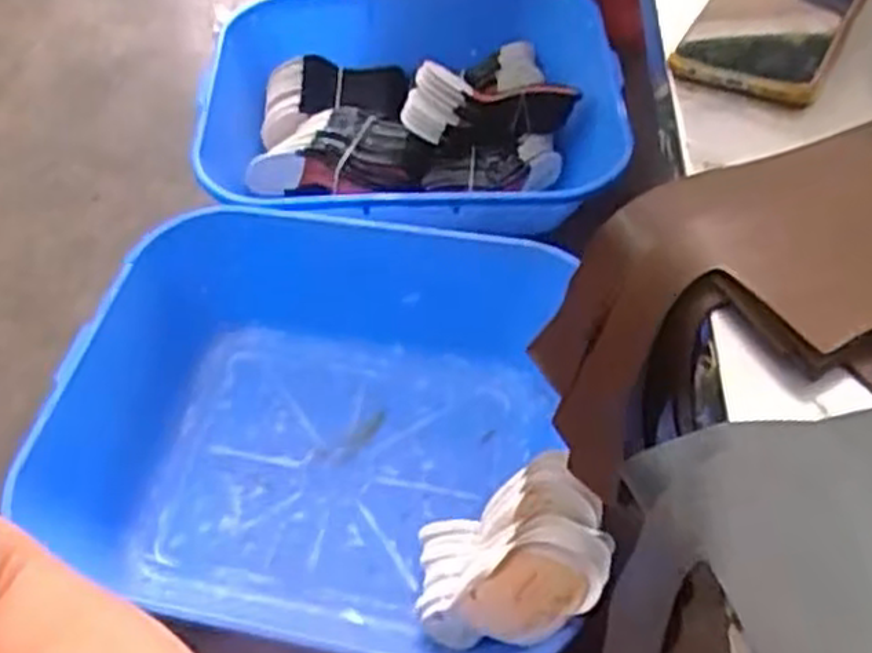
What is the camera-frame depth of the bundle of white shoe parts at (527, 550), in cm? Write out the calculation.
Edge pixels: (418, 620), (602, 507)
Actual size across the line of sight ≈ 20.8 cm
Size in pixels = √((602 - 418)² + (620 - 507)²) = 216 px
Focal length ≈ 950 px
Depth = focal length · actual size / size in pixels = 950 · 20.8 / 216 = 91.5 cm
